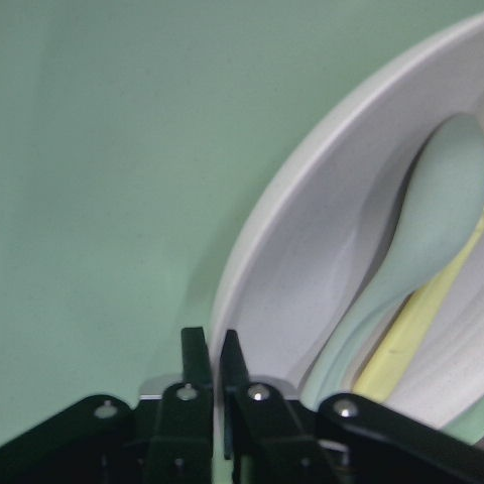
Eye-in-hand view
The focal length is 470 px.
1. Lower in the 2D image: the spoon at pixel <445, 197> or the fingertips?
the fingertips
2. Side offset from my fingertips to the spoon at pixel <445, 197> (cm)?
right 8.7
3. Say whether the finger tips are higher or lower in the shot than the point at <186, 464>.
higher
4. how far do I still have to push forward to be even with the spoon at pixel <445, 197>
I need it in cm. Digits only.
2.6
